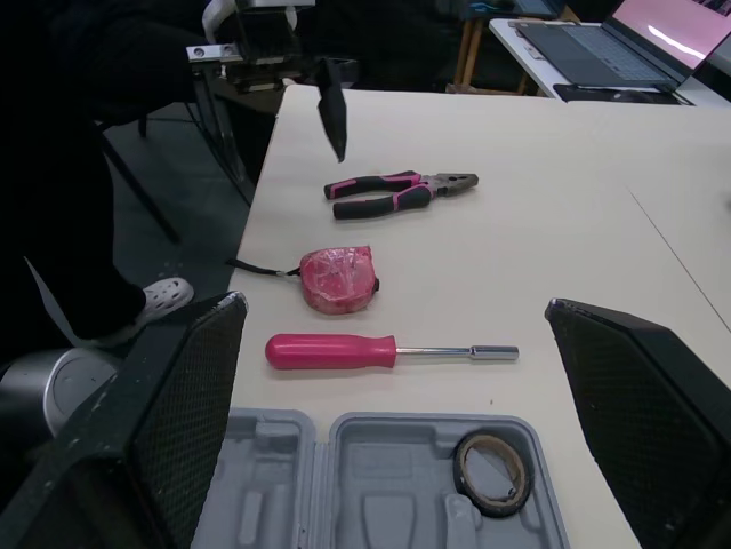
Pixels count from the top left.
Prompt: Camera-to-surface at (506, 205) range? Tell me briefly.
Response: I'd estimate 17 inches.

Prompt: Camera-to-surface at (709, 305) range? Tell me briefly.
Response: I'd estimate 14 inches.

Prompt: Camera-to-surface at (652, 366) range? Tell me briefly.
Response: I'd estimate 3 inches.

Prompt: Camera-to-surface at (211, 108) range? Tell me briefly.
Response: I'd estimate 14 inches.

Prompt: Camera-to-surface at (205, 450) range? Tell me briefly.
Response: I'd estimate 3 inches.

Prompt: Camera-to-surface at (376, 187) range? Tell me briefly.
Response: I'd estimate 17 inches.

